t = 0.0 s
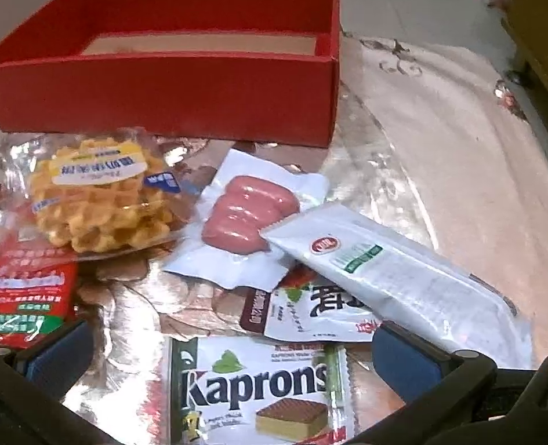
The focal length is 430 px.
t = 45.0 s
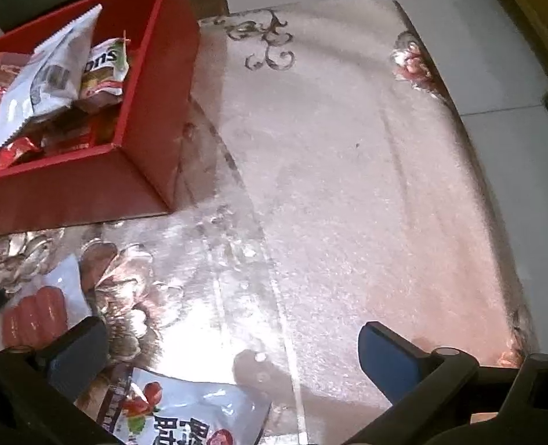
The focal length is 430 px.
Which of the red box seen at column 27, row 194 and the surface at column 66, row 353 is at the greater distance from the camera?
The red box seen at column 27, row 194

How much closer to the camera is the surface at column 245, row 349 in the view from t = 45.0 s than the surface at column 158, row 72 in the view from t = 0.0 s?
4.6 centimetres

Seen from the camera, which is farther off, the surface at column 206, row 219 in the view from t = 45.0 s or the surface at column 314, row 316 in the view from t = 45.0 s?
The surface at column 206, row 219 in the view from t = 45.0 s

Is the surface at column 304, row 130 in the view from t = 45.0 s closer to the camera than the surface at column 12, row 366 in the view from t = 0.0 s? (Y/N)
N

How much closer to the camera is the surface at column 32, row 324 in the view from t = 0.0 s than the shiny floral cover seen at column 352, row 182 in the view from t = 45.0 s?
7.1 centimetres

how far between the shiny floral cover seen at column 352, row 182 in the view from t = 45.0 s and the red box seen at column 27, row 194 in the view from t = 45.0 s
19.4 centimetres

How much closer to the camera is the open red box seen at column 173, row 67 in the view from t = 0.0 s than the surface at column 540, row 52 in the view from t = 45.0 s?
31.9 centimetres

